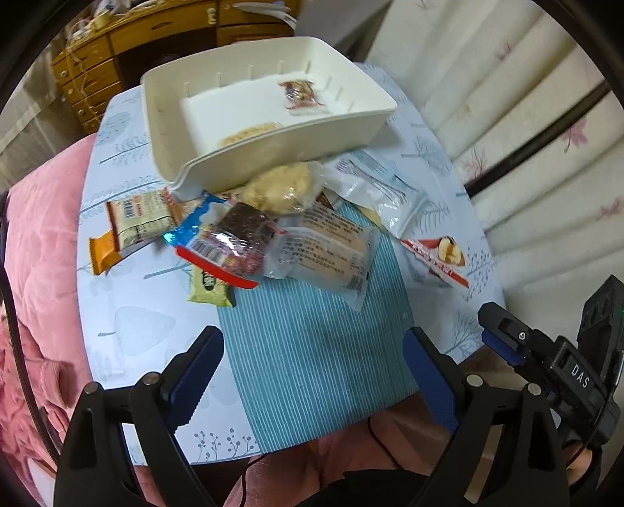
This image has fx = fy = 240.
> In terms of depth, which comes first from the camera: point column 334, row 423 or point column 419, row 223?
Point column 334, row 423
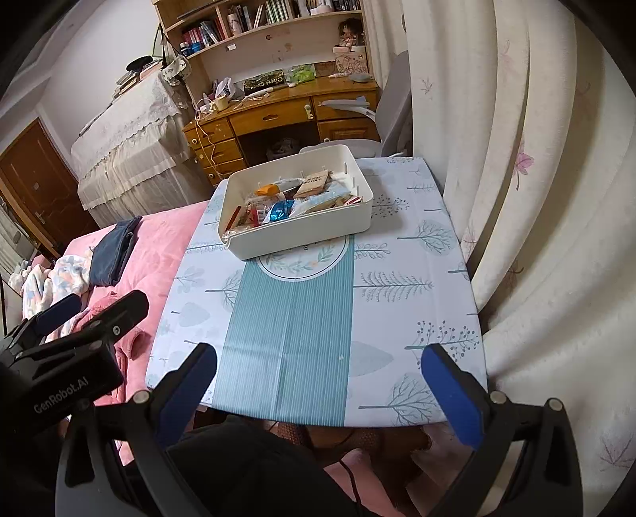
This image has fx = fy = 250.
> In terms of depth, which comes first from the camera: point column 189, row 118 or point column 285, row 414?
Point column 285, row 414
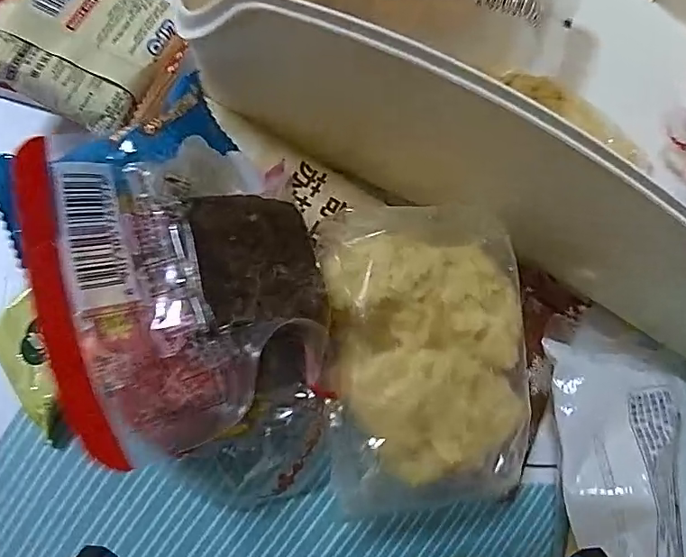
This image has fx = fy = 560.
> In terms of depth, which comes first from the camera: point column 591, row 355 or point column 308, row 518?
Point column 308, row 518
